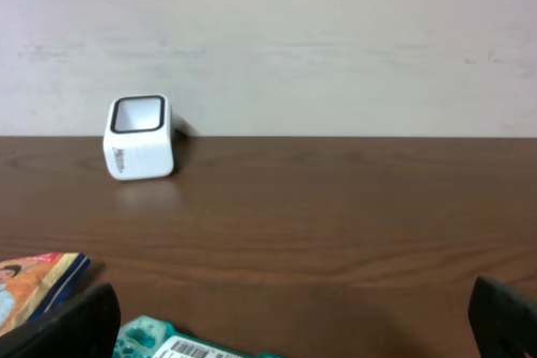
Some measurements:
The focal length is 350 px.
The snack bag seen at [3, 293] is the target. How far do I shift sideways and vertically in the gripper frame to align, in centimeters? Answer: 20.3 centimetres left / 9.9 centimetres down.
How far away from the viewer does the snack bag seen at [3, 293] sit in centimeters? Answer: ~24.3 centimetres.
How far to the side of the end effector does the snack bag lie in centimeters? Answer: 20.3 centimetres left.
